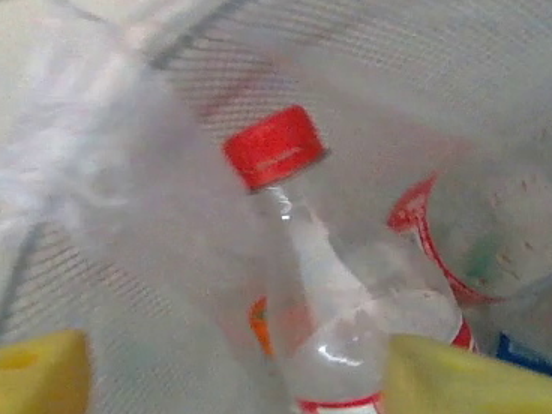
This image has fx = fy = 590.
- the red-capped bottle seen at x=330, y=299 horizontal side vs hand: right
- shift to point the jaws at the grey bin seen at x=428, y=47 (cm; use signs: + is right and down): [6, -2]
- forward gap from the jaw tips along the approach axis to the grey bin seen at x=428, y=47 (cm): 12
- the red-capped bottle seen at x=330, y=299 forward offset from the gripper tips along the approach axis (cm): 8
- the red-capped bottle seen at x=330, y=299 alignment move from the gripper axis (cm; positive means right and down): [3, 5]
